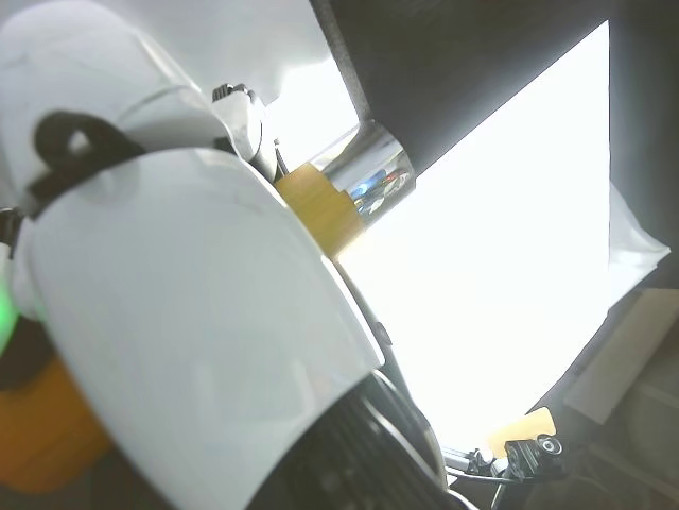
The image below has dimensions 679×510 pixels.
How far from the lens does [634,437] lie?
1.642 metres

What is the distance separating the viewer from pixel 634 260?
606 millimetres

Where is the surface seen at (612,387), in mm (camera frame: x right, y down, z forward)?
(1311, 510, 1729)

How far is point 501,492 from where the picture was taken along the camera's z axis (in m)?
0.324

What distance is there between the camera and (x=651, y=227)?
1.904 feet

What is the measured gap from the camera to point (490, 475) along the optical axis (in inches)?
13.40

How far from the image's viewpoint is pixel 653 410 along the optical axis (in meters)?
1.653

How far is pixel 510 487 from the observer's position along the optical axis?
315 mm

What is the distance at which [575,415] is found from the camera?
5.711ft

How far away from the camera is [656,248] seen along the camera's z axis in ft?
1.964
